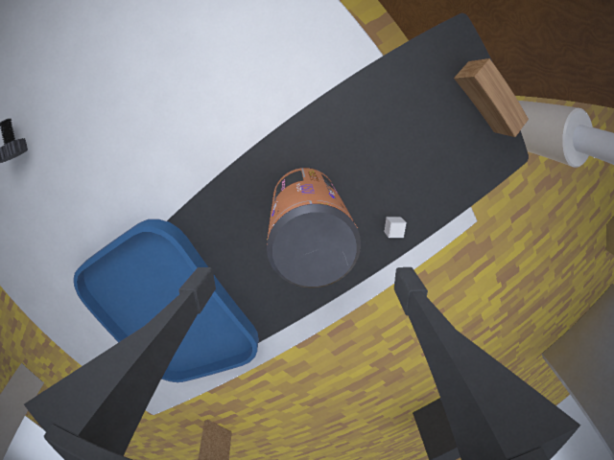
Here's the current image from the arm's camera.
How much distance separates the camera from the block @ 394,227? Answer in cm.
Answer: 31 cm.
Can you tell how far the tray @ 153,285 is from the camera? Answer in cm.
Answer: 34 cm.
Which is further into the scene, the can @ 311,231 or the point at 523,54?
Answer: The point at 523,54.
